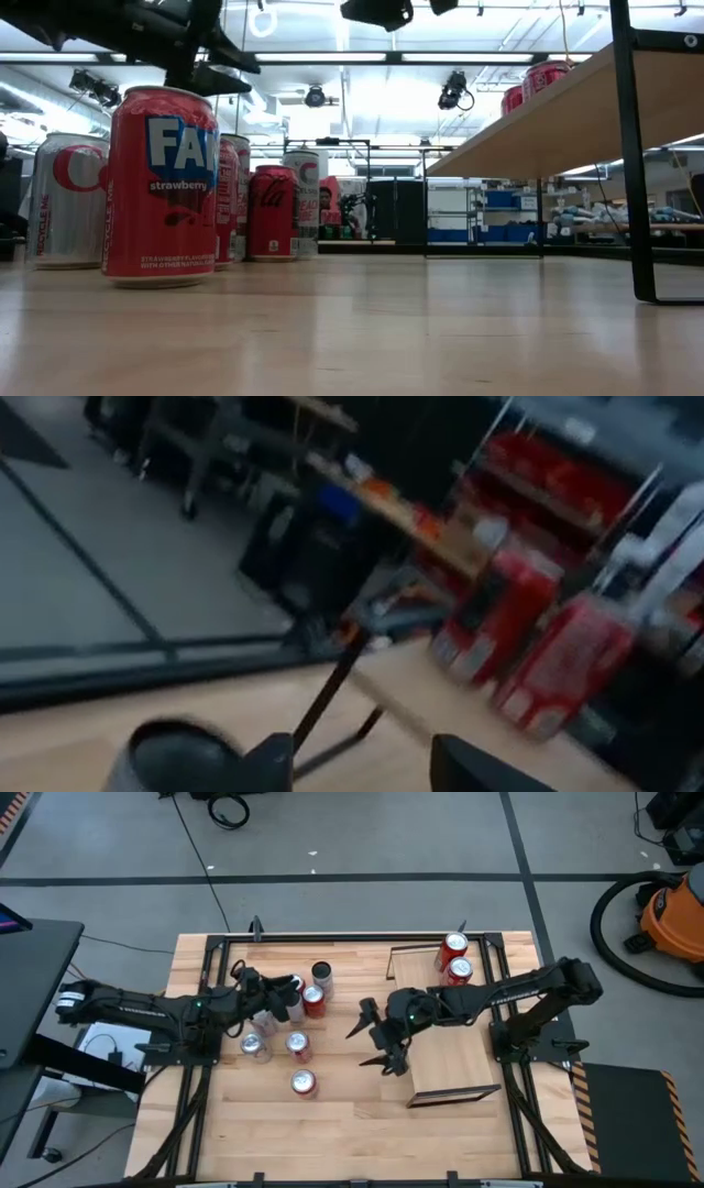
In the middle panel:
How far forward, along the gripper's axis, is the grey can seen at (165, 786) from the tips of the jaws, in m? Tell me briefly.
The grey can seen at (165, 786): 0.078 meters.
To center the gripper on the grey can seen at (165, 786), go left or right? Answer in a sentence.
Pretty sure it's left.
